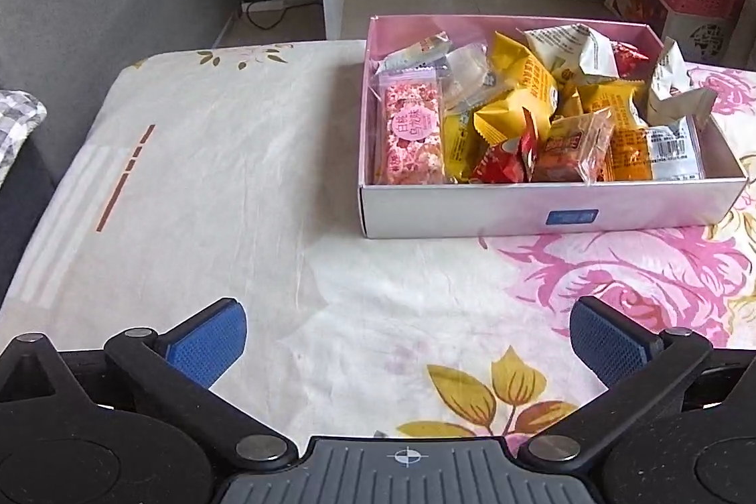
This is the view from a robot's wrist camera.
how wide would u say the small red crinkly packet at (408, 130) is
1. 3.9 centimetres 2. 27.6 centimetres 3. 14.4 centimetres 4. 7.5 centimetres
1.

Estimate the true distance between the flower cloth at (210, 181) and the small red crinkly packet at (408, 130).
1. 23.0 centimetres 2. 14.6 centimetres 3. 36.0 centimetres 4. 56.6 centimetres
2.

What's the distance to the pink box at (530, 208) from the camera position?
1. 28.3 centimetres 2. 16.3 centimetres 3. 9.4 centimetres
1.

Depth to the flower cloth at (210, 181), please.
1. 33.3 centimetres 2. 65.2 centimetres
1.

